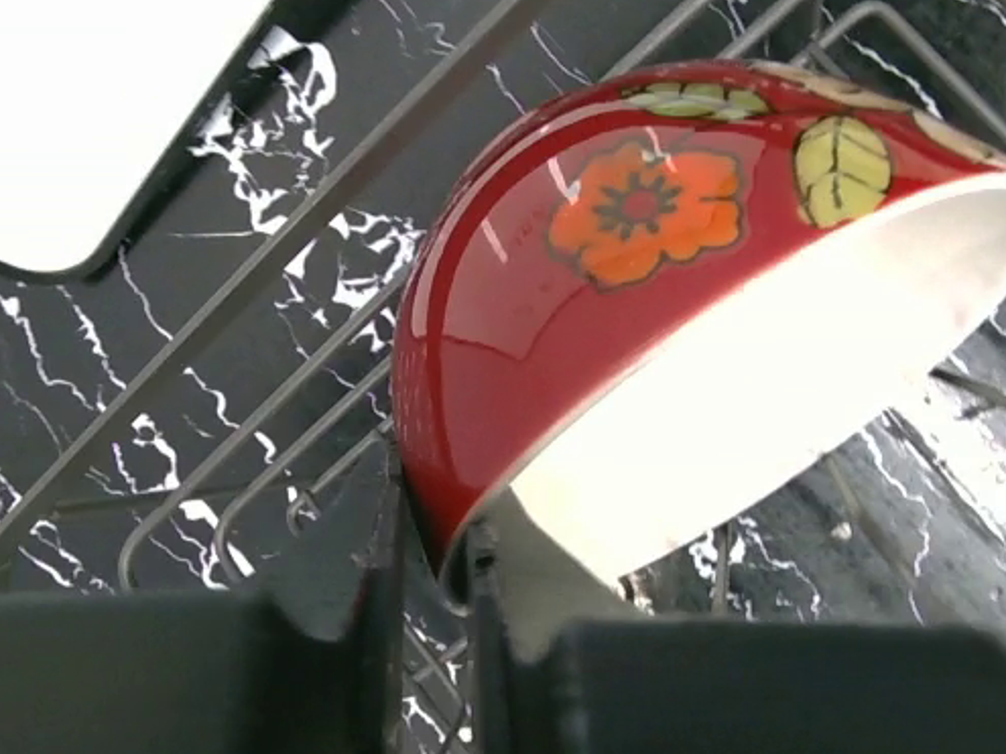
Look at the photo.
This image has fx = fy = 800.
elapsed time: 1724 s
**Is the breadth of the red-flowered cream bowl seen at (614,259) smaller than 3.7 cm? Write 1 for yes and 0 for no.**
0

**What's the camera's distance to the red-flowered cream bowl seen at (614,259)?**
10.6 cm

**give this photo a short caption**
gripper grasping a floral red bowl

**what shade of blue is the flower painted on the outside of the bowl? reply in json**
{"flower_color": "orange", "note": "the flower isn't blue, it's orange"}

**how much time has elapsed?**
1724 seconds have elapsed.

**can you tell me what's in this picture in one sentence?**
a gripper is holding the rim of a shiny red bowl with a flower and leaves on it, tilted on a metal wire rack above a black surface with white marble-like veins.

